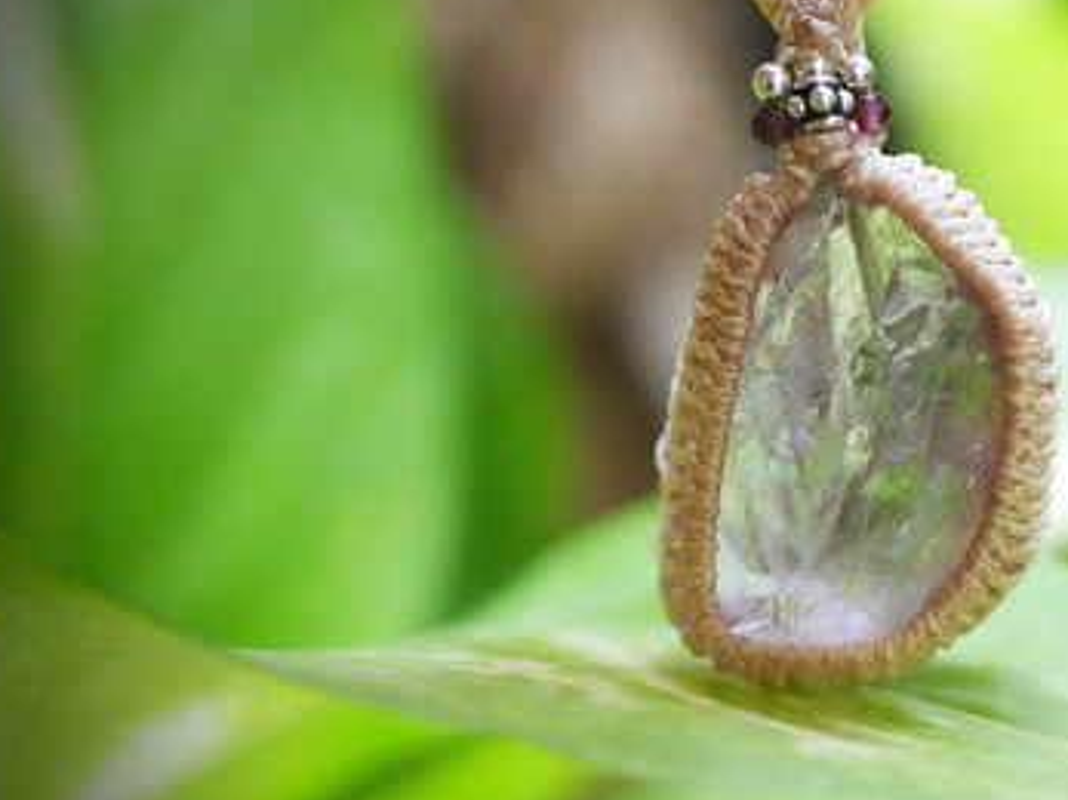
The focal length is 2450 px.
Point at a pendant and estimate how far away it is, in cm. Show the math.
Pixel: (851, 401)
Opposite edges: (820, 13), (838, 678)
Apparent size = sqrt((838 - 820)**2 + (678 - 13)**2) = 665 px
True size ~ 4.1 cm
Depth = focal length * true size / apparent size = 2450 * 4.1 / 665 = 15.1 cm
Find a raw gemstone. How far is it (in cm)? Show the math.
Pixel: (854, 432)
Opposite edges: (823, 641), (887, 210)
Apparent size = sqrt((887 - 823)**2 + (641 - 210)**2) = 436 px
True size ~ 2.7 cm
Depth = focal length * true size / apparent size = 2450 * 2.7 / 436 = 15.2 cm
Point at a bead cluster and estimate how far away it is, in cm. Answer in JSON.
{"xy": [817, 100], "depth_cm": 14.7}
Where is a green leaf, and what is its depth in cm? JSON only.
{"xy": [955, 730], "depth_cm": 13.8}
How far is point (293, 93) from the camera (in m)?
0.20
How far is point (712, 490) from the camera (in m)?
0.15
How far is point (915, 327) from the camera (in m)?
0.15
